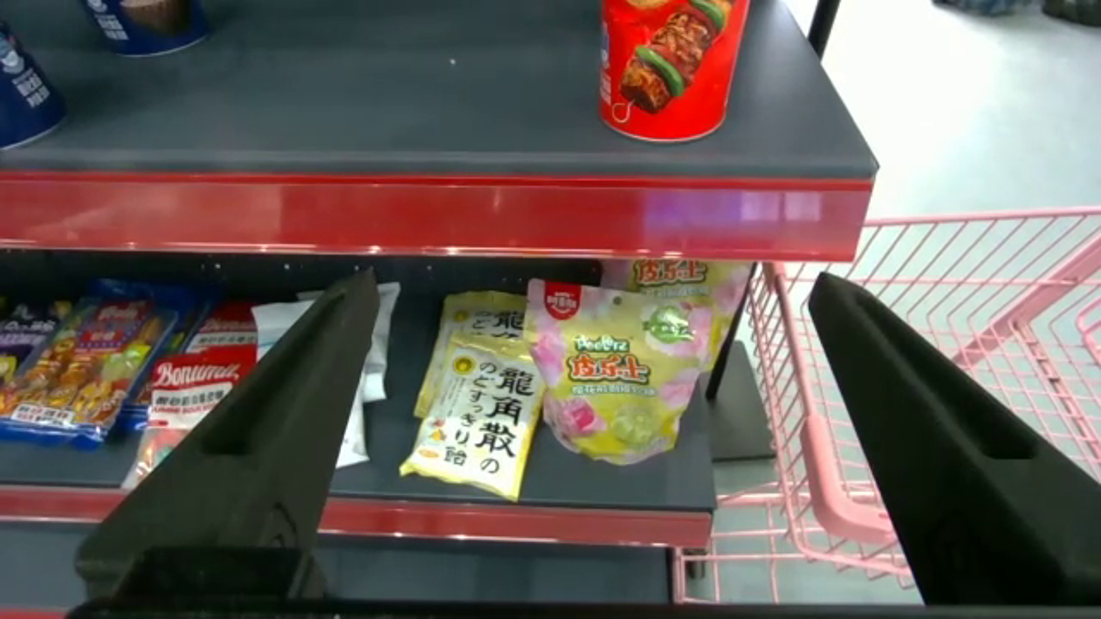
the red can at (671, 40) or the yellow bag at (472, 447) farther away: the yellow bag
distance from the yellow bag at (472, 447) to the red can at (671, 40): 0.485 m
the yellow bag at (472, 447) width across: 0.120 m
